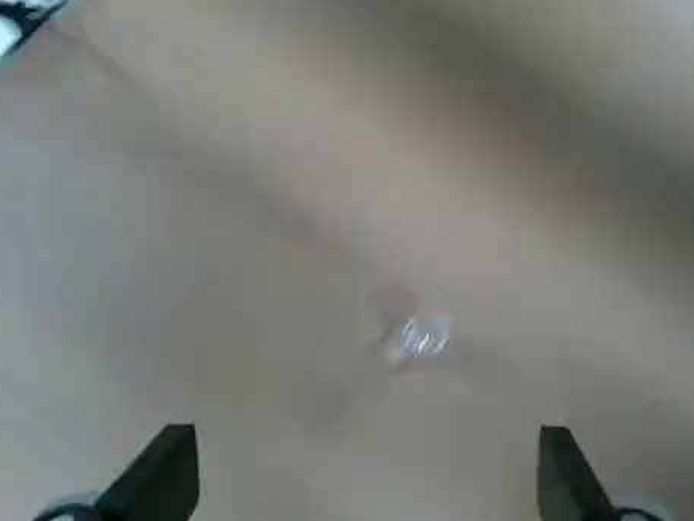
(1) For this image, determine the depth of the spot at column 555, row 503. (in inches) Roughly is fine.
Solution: 5
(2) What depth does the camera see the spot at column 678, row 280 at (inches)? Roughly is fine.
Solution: 18
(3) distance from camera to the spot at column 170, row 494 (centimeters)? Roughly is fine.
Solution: 13
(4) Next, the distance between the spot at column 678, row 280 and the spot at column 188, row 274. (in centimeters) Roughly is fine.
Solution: 38
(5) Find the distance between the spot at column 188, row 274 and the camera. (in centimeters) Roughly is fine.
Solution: 42
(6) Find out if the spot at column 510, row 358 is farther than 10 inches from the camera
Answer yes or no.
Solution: yes
